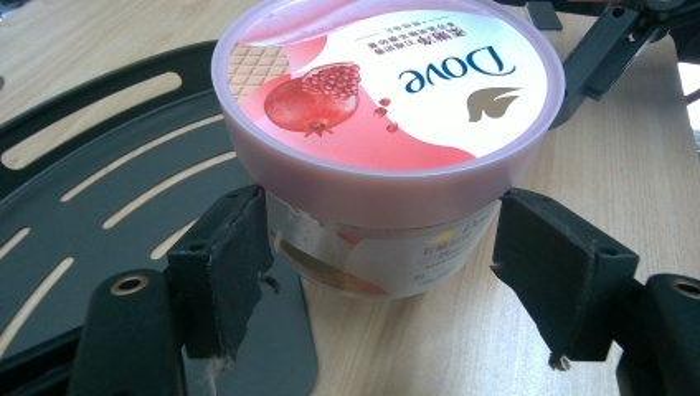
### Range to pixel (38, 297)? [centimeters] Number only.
18.1

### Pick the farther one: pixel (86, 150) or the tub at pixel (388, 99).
pixel (86, 150)

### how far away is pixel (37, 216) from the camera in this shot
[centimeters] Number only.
21.0

